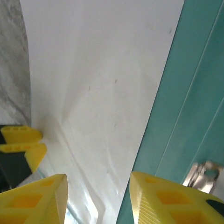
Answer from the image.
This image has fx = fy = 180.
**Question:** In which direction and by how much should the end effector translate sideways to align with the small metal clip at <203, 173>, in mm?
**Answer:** Right 73 millimeters

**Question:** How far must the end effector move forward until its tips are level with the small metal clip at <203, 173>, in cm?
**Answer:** 2.5 centimeters

